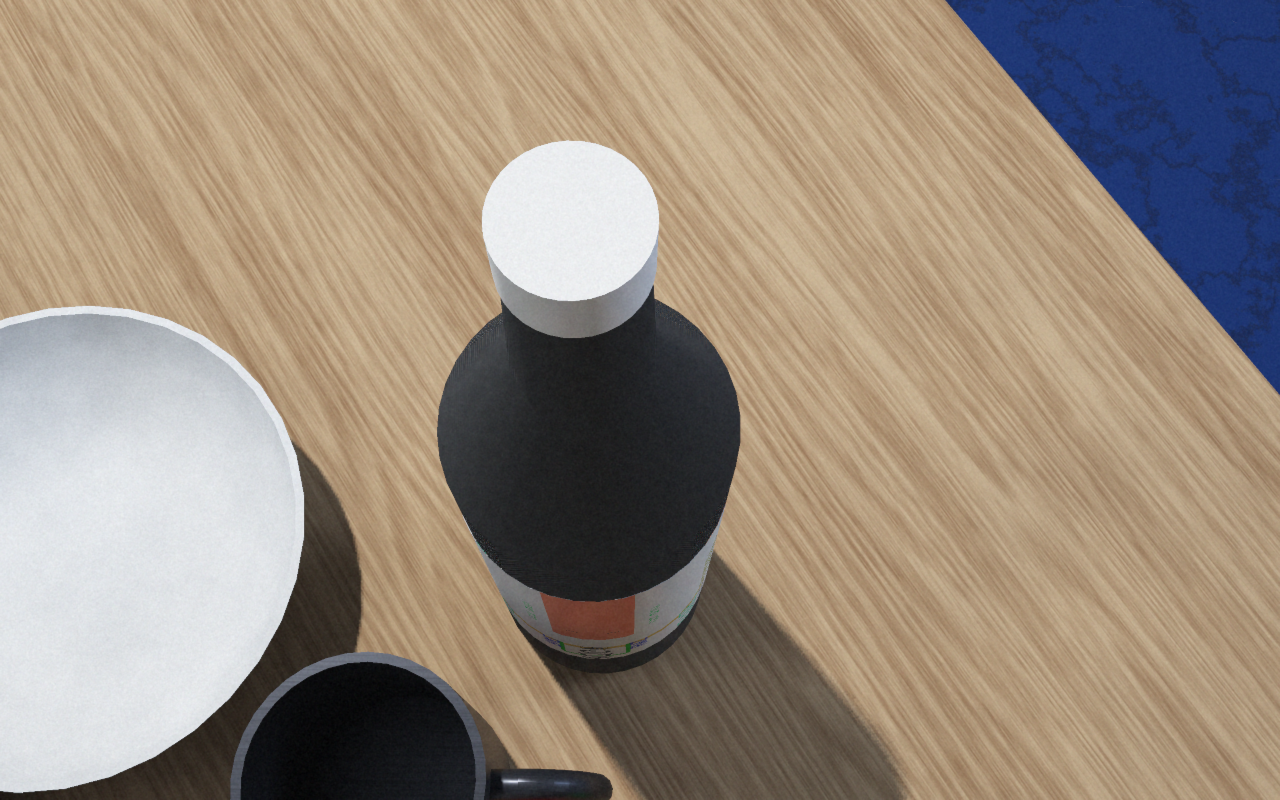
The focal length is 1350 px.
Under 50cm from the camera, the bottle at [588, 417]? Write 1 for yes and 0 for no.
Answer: 1
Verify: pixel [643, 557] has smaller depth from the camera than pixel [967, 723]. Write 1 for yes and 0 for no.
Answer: 1
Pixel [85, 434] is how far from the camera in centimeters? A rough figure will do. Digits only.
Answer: 52
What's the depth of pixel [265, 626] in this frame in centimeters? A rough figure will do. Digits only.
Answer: 47
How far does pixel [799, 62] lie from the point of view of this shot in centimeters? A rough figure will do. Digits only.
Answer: 59
